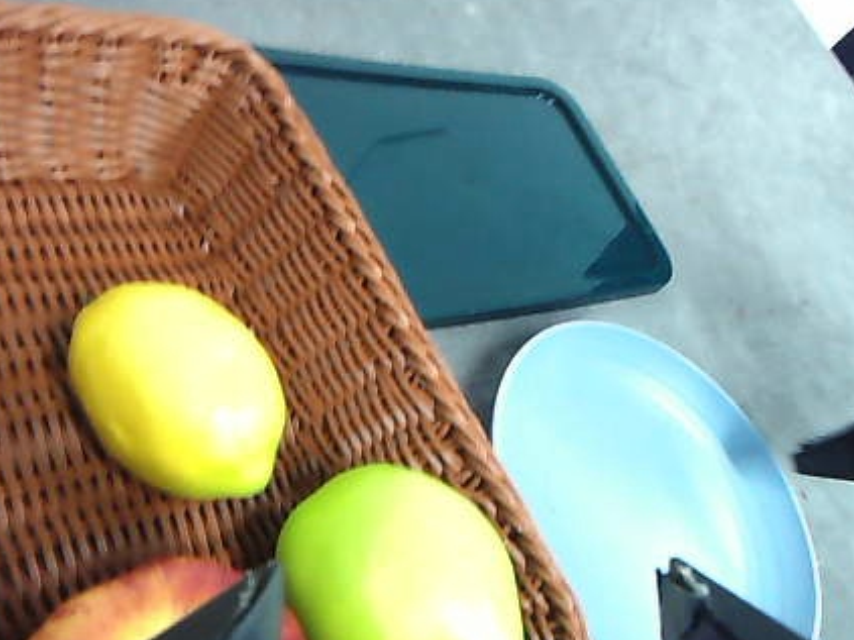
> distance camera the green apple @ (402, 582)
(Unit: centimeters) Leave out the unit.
26.3
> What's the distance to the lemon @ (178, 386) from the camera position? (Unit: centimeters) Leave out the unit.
27.5
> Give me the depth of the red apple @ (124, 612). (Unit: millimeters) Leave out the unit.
219
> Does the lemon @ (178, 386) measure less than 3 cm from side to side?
no
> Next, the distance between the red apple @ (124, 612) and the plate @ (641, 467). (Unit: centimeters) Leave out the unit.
30.7
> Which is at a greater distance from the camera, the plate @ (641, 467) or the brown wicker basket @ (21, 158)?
plate
